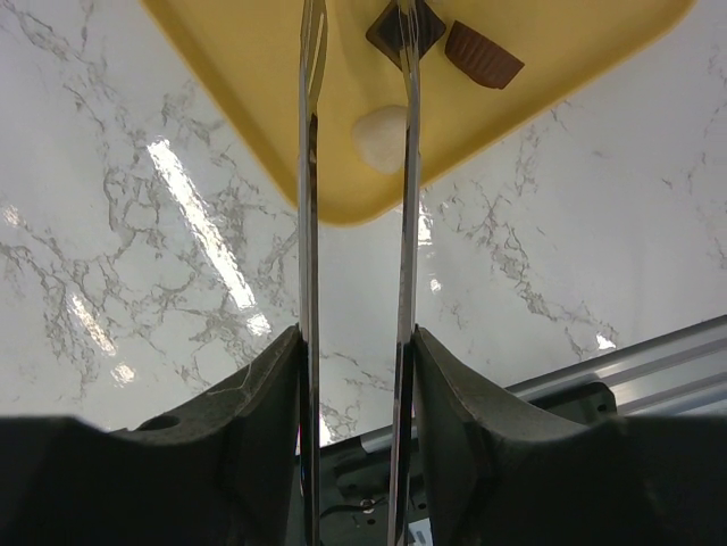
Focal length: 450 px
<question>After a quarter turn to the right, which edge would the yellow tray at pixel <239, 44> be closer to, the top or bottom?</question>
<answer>top</answer>
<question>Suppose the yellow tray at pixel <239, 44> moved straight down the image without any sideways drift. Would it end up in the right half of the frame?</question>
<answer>no</answer>
